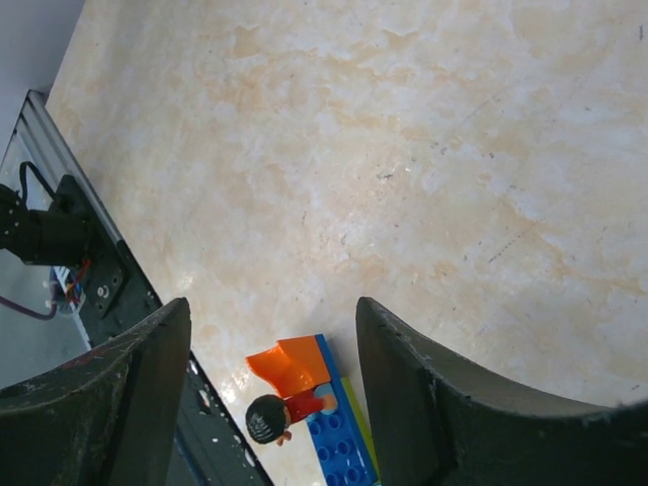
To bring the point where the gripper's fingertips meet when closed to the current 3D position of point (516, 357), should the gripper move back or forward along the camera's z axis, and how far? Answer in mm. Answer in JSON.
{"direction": "forward", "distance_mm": 98}

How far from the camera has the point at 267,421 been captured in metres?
0.236

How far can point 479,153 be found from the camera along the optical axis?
0.264m

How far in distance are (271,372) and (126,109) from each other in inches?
14.24

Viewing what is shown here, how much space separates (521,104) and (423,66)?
0.222 ft

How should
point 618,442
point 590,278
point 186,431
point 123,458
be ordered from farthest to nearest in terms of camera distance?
point 186,431 > point 590,278 > point 123,458 > point 618,442

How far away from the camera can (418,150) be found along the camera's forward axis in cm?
28.5

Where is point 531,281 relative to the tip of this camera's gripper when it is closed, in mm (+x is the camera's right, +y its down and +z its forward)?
(128, 0, 97)

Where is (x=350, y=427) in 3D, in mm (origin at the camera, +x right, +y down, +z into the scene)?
(16, 116, 275)

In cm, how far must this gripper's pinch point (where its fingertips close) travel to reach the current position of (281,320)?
19.2

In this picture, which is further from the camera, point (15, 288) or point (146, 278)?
point (15, 288)

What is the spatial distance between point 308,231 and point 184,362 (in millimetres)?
200

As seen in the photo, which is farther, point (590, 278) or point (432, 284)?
point (432, 284)

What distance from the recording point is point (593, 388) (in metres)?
0.226

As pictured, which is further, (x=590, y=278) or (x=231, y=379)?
(x=231, y=379)

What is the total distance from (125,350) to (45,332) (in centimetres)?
56.4

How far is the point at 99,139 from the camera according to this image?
505mm

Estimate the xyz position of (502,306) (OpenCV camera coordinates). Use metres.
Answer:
(0.098, 0.035, 0.251)

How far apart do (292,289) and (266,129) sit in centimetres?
13.3

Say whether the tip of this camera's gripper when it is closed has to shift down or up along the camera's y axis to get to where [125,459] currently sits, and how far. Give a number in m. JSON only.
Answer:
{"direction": "down", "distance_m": 0.021}

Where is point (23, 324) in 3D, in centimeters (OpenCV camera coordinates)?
(-42.7, 11.6, 58.1)

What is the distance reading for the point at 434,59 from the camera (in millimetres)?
283

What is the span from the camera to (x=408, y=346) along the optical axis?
0.332 feet

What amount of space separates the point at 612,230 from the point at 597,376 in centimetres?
7.2

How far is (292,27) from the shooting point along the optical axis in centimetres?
35.0

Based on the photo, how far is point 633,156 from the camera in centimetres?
22.5

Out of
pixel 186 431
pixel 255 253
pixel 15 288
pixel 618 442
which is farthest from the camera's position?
pixel 15 288
